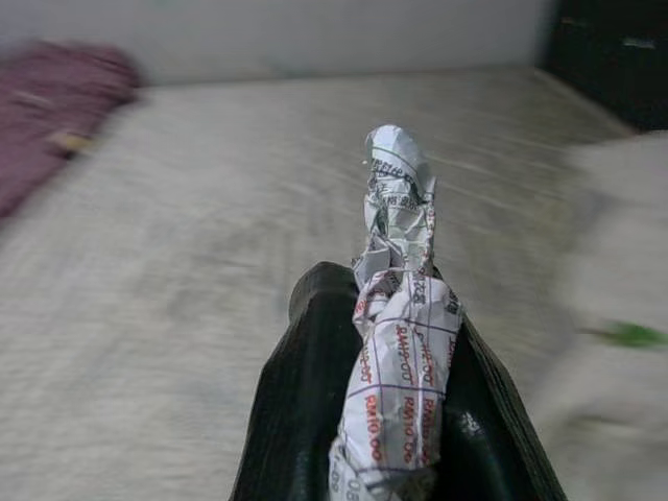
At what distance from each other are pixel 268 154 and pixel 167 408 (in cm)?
58.9

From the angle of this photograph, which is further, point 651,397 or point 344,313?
point 651,397

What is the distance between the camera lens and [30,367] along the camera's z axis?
1.659 ft

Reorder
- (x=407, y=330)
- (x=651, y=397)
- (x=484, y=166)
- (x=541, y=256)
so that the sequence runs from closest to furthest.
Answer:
1. (x=407, y=330)
2. (x=651, y=397)
3. (x=541, y=256)
4. (x=484, y=166)

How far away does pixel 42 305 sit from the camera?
0.587 meters

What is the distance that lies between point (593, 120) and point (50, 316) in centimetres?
113.8

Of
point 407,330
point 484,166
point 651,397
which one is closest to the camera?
point 407,330

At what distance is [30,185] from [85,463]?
64.6 centimetres

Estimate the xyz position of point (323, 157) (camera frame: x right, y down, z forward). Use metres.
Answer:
(-0.025, -0.190, 0.893)

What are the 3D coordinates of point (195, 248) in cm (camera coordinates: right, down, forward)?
(-22.1, 0.3, 67.0)

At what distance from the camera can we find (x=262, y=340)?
522mm

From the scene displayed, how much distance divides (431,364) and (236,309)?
0.528m

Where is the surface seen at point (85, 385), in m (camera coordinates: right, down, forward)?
(-0.286, 0.158, 0.482)

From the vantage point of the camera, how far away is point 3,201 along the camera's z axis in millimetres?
775

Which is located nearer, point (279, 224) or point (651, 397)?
point (651, 397)

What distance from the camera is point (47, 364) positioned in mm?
507

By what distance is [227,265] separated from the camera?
2.083 feet

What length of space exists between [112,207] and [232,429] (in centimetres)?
53.1

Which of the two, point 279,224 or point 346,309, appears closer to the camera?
point 346,309

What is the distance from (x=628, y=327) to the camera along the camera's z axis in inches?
14.18

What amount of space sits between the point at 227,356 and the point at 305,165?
0.475 metres

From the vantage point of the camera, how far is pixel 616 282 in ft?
1.341

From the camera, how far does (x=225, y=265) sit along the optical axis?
2.083ft
